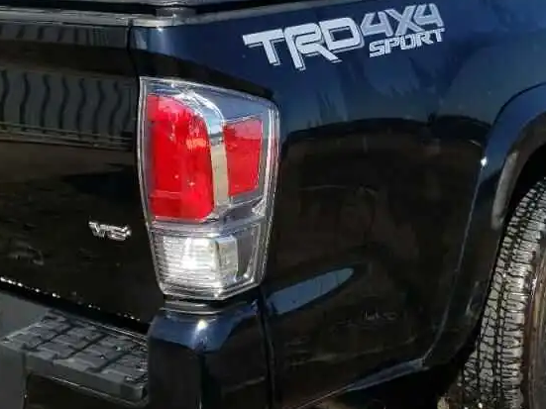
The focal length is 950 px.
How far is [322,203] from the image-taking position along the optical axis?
1.98m

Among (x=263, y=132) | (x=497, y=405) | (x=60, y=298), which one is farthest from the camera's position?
(x=497, y=405)

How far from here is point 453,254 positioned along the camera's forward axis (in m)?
2.32

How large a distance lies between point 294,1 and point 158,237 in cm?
58

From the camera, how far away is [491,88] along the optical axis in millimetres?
2351

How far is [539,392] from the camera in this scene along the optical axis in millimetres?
2651

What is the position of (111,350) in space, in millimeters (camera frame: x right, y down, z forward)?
(-344, 309, 2068)

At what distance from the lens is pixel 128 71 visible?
1.83 meters

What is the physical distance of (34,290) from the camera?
224 centimetres

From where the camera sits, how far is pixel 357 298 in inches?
82.9

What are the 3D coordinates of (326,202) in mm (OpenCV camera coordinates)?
(113, -5, 1988)

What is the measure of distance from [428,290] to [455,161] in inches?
12.4

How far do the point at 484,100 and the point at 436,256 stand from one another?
411 millimetres

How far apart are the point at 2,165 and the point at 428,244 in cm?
99

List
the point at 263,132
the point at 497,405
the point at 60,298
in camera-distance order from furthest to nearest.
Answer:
the point at 497,405 → the point at 60,298 → the point at 263,132

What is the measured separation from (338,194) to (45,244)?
0.67 m

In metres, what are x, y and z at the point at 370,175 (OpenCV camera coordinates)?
(0.21, -0.06, 2.06)

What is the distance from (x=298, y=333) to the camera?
6.58ft

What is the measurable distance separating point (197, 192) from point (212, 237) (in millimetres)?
92

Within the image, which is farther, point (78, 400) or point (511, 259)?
point (511, 259)

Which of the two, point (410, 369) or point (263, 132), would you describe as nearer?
point (263, 132)

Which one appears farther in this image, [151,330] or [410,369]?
[410,369]

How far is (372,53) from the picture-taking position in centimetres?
206
